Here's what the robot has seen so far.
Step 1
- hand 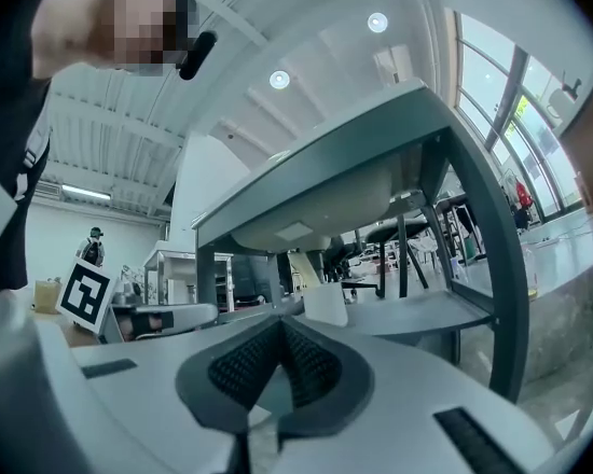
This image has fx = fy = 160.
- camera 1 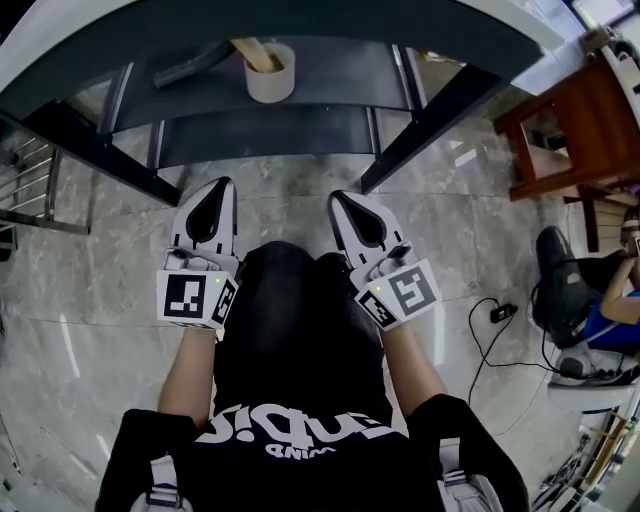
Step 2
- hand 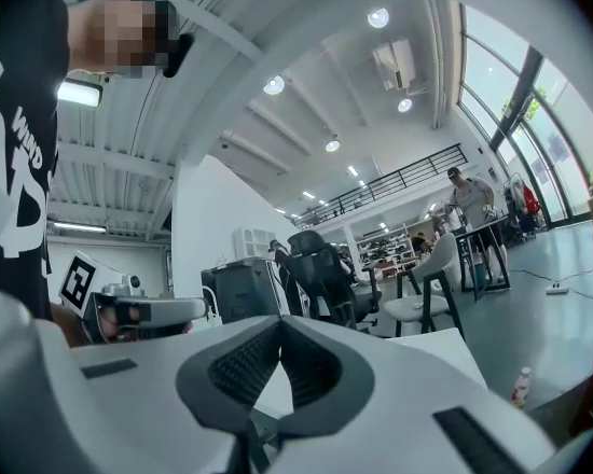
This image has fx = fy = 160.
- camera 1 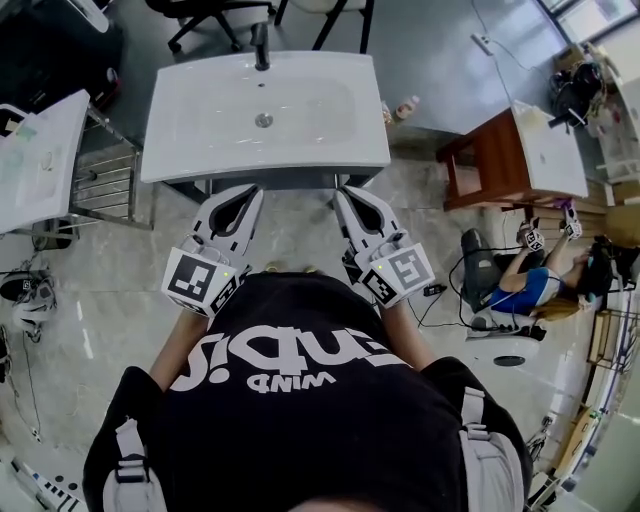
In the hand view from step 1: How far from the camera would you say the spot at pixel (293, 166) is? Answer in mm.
270 millimeters
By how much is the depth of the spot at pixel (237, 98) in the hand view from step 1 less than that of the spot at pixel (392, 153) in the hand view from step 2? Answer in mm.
3892 millimeters
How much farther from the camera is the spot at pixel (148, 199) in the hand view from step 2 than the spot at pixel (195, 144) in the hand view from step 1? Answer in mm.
587 millimeters
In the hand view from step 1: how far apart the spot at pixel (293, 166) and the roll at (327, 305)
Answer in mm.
268 millimeters
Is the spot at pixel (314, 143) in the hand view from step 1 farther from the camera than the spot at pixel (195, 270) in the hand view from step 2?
no
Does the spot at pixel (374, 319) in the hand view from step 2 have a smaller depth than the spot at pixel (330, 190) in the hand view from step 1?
no
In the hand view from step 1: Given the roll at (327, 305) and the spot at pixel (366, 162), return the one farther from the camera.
the roll at (327, 305)
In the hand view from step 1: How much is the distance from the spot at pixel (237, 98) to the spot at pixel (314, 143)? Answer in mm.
2082 millimeters
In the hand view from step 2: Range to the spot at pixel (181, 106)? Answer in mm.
1163 millimeters
